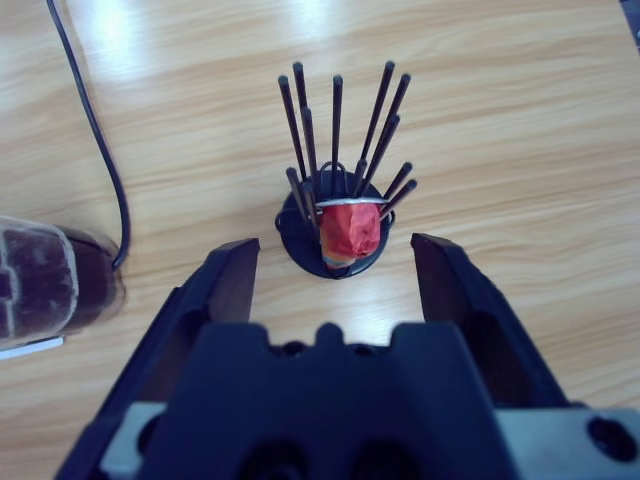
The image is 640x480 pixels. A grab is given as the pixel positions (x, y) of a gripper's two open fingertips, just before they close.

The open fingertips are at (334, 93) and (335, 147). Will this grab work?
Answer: No

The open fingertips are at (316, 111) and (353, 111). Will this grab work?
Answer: Yes

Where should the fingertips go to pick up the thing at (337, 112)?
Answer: [[312, 103], [357, 136]]

